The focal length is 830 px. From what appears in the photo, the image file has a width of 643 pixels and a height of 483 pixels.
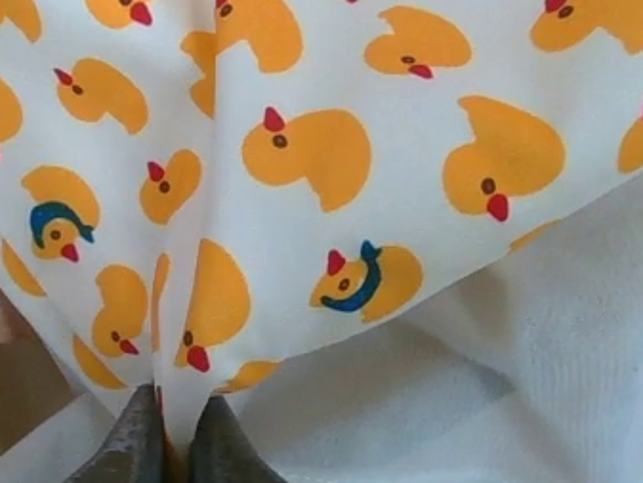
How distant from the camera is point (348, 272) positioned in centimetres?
11.8

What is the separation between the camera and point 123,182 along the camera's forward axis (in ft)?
0.476

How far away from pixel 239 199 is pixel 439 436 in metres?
0.062

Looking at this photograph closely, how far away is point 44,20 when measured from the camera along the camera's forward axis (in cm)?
14.5

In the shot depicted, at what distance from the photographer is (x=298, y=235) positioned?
0.115 meters

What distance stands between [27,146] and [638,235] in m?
0.105

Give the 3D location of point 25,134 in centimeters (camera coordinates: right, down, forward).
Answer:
(-5.5, -2.0, 14.8)

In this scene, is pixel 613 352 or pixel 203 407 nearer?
pixel 203 407

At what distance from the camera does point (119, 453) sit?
0.338 feet

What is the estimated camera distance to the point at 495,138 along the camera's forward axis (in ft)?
0.392

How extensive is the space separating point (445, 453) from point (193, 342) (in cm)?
5.8

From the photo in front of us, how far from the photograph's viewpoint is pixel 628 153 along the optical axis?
12.2 centimetres

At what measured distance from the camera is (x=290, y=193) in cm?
11.5

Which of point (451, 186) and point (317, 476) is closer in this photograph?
point (451, 186)

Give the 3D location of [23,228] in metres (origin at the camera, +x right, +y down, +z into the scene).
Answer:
(-0.055, -0.003, 0.148)

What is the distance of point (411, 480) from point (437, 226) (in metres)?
0.053

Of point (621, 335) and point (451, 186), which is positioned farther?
point (621, 335)

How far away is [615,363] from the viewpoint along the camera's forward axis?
0.143 m

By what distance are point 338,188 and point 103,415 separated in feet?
0.199

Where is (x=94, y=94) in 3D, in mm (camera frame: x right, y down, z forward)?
(-41, -27, 147)
